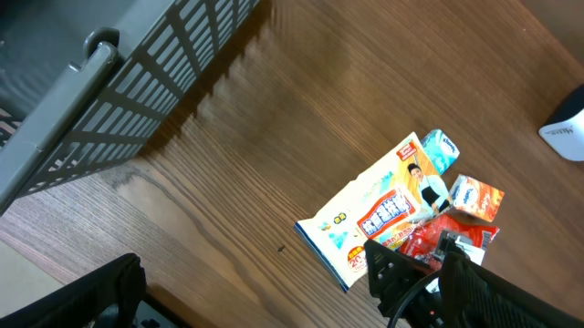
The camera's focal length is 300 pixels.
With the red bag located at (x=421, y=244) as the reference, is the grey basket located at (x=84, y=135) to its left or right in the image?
left
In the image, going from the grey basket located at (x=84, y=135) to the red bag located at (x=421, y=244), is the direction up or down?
down
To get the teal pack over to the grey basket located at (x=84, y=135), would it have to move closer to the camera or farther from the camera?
closer
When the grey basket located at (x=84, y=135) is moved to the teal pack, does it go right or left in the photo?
right
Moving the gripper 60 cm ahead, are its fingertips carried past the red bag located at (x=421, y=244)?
Yes.
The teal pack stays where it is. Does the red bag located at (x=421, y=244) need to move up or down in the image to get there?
up
